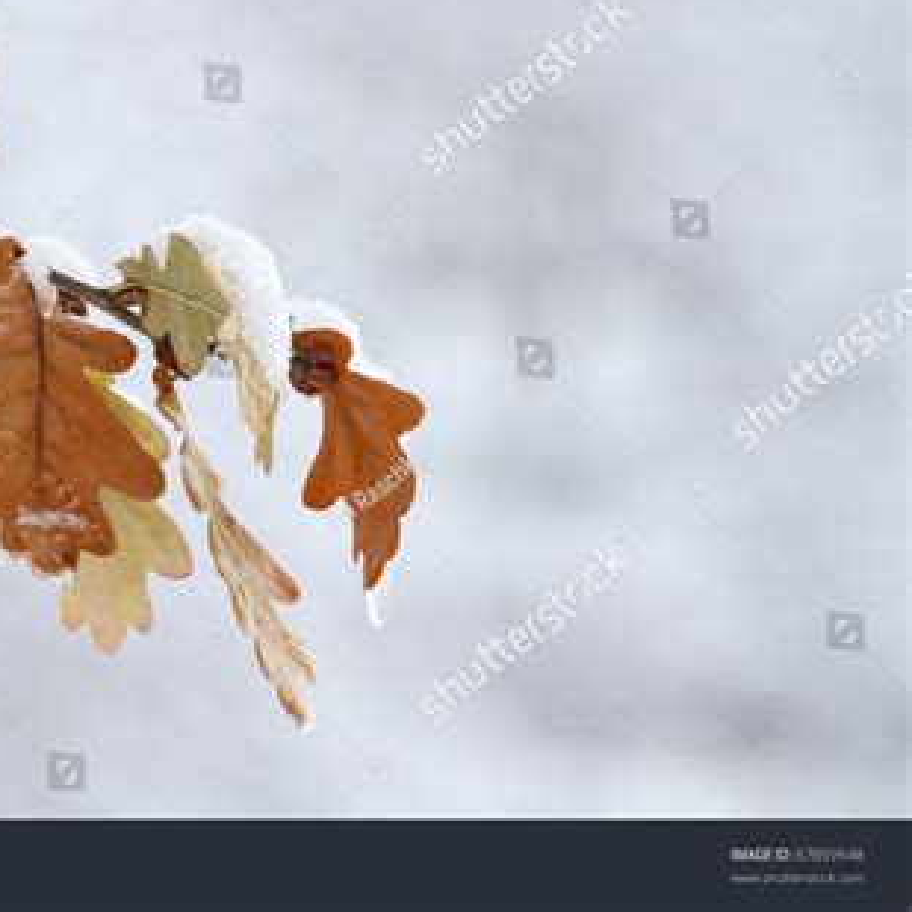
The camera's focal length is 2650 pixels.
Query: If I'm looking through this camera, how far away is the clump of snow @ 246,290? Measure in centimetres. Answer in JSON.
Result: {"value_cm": 68.1}
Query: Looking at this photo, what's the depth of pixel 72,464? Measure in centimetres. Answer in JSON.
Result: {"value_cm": 67.0}
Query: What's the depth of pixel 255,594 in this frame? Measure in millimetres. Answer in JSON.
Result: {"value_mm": 704}
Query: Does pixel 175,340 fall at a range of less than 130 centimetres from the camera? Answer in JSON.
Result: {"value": true}
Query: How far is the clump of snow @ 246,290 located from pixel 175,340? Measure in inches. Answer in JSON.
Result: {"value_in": 0.9}
